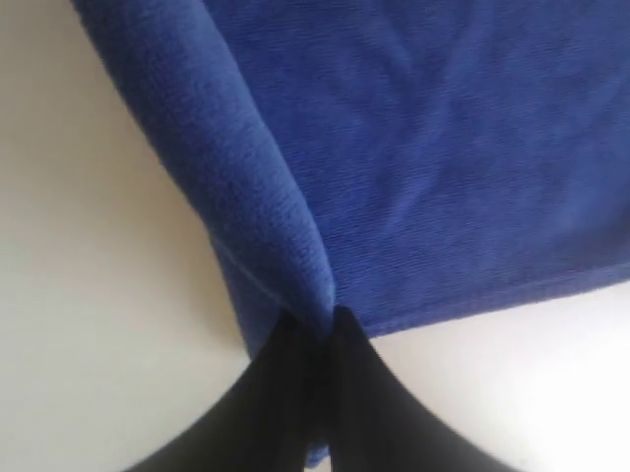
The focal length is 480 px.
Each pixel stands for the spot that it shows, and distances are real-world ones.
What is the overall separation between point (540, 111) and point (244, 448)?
0.171 metres

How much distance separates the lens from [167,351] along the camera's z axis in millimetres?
168

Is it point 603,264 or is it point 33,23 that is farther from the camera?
point 603,264

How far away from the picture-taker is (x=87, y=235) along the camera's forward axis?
0.155 metres

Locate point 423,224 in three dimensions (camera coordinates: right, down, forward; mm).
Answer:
(40, 4, 175)

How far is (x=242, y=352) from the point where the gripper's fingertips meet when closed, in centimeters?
6.3

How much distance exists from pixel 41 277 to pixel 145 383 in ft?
0.161

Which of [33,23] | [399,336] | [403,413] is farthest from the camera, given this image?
[399,336]

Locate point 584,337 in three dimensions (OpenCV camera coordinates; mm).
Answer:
(118, 54, 215)

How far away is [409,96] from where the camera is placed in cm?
17.3

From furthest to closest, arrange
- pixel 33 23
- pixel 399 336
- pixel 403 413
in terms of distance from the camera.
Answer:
pixel 399 336 → pixel 33 23 → pixel 403 413

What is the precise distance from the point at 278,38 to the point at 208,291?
8.8cm

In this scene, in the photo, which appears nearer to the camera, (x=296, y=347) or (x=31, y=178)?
(x=296, y=347)

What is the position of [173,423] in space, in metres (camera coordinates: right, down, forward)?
(-0.049, 0.074, 0.173)

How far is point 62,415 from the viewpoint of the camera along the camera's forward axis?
162 millimetres

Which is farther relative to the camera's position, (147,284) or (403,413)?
(147,284)

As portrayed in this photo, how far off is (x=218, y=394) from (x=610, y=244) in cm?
16.4

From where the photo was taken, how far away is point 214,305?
0.169 m

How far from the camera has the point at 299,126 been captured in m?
0.161

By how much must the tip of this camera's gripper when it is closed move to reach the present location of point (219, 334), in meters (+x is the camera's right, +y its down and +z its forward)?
(-0.035, 0.009, 0.052)

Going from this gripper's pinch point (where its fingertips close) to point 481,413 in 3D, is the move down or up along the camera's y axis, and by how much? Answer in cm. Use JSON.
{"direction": "down", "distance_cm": 5.1}

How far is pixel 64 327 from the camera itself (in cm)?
15.8

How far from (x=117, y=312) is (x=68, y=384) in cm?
2.9

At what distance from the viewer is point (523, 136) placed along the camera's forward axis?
0.185 meters

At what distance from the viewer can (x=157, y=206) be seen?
15.9cm

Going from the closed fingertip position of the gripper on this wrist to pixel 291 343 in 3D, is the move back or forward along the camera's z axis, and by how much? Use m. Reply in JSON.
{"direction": "back", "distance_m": 0.025}

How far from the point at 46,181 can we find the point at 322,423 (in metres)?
0.110
